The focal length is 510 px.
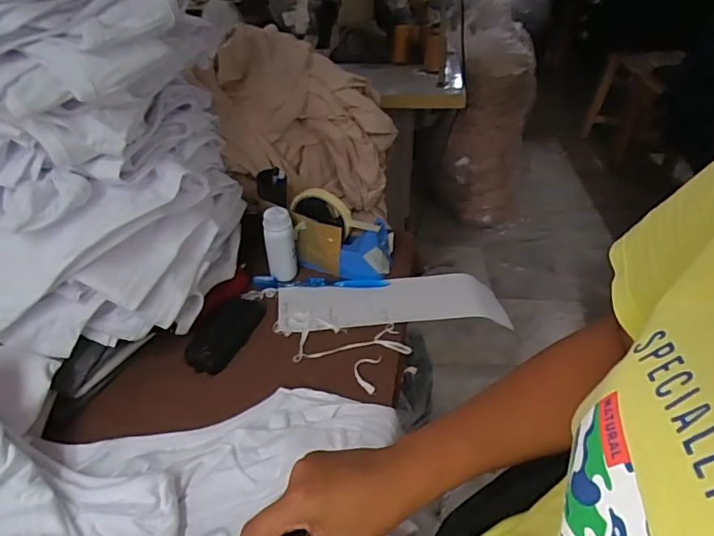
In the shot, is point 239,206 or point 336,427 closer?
point 336,427

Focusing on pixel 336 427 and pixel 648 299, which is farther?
pixel 336 427

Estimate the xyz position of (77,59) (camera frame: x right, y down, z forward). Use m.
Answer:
(-0.222, -0.165, 0.404)

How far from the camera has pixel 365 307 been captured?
25.94 inches

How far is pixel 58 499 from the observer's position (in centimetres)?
44.1

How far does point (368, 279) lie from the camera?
69.1cm

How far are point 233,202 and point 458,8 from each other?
1.38 m

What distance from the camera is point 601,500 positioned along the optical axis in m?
0.20

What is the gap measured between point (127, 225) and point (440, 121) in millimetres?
1391

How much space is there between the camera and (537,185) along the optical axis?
2.11m

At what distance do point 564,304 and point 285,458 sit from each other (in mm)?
1472

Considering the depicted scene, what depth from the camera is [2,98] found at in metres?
0.40

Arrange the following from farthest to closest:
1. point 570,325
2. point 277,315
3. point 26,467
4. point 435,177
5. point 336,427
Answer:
point 435,177, point 570,325, point 277,315, point 336,427, point 26,467

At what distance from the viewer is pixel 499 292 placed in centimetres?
179.1

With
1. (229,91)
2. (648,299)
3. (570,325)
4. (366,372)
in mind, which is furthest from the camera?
(570,325)

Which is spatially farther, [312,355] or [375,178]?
[375,178]

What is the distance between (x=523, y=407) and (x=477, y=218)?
1668 mm

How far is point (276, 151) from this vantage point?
74.9 centimetres

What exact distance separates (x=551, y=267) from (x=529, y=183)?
397 millimetres

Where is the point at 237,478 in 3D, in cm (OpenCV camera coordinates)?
(-11.1, 19.5, 47.4)

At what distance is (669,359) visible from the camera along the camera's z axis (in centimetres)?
21.4

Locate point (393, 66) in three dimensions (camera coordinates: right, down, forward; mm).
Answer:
(101, -567, 1436)
